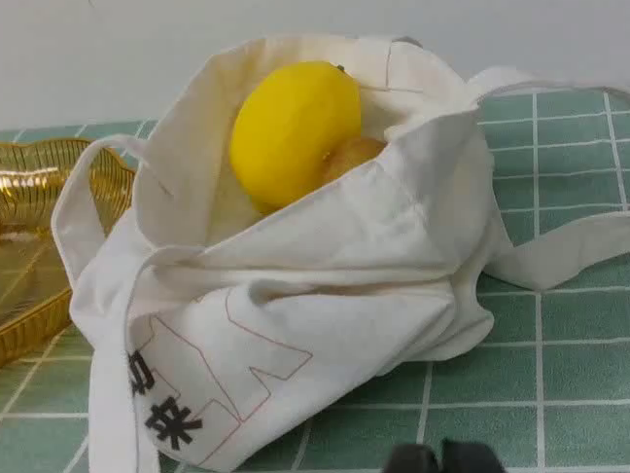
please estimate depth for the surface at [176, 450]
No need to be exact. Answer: 0.29 m
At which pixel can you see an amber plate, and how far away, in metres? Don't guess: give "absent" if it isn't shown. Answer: [2, 195], 0.51 m
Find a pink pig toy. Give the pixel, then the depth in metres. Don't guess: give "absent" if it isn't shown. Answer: absent
